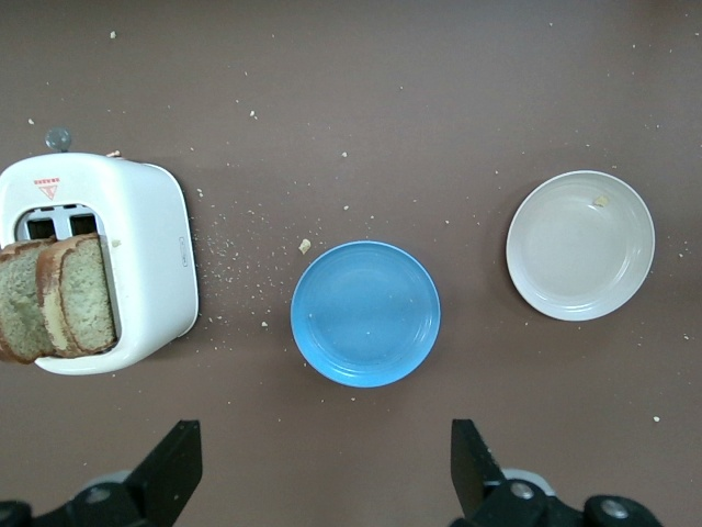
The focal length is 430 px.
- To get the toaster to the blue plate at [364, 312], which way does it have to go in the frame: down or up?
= down
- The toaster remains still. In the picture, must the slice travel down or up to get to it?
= up
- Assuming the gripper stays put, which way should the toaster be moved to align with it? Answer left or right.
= right
